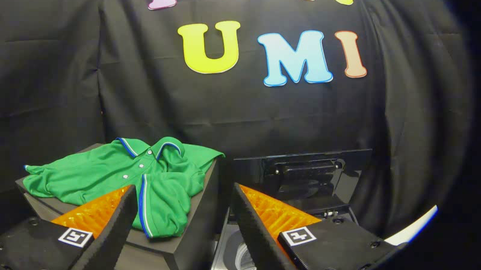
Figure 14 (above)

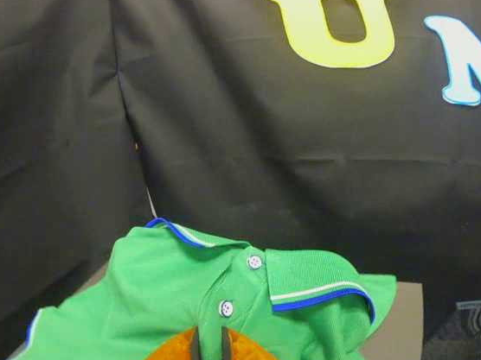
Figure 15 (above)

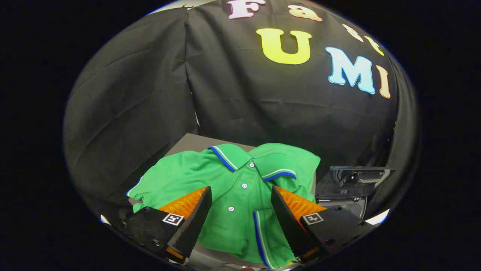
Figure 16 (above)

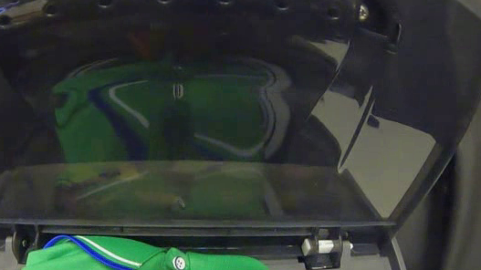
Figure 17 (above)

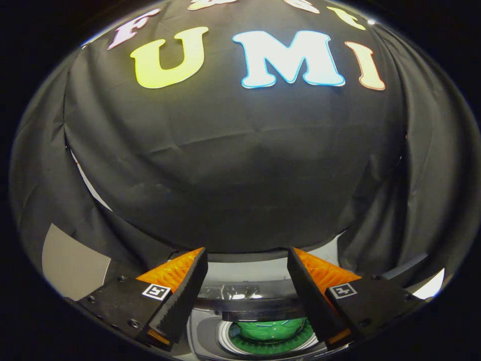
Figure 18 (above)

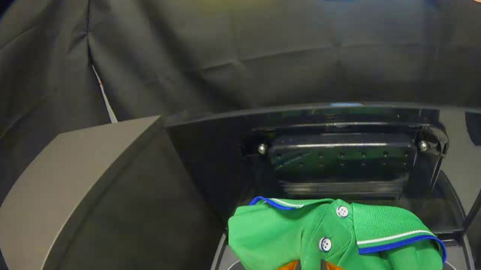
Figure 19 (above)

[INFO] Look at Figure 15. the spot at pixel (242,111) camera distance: 73cm
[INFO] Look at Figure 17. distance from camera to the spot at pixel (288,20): 12cm
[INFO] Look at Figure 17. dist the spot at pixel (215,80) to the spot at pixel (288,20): 5cm
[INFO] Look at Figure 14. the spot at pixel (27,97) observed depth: 39cm
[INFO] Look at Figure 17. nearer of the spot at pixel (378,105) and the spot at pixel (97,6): The spot at pixel (97,6)
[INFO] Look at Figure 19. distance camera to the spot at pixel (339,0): 56cm
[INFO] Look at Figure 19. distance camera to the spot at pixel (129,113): 92cm
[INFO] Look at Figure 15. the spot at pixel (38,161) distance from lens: 52cm
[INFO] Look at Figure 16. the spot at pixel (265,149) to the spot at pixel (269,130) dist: 60cm
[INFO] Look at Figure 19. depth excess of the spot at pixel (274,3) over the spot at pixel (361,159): 45cm
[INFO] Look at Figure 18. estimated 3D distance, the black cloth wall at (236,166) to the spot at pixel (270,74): 41cm
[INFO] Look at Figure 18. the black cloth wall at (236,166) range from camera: 62cm
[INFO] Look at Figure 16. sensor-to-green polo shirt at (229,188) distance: 18cm
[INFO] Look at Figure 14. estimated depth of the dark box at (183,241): 20cm
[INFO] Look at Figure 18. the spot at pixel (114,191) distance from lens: 64cm
